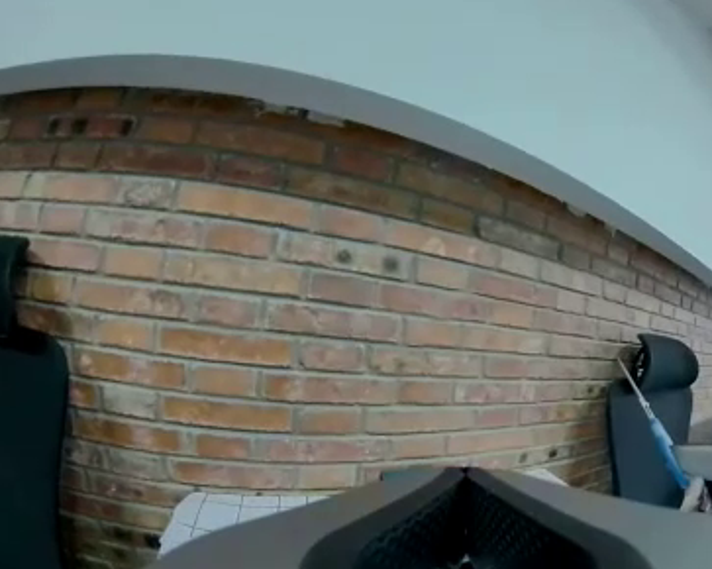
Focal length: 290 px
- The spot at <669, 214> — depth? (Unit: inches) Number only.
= 19.3
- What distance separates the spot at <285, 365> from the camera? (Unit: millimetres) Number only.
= 508
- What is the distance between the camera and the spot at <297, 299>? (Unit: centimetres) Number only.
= 51.4
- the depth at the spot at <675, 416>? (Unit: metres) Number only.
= 0.494
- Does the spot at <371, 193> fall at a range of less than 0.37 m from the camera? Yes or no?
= No
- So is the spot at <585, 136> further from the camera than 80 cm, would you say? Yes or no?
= No
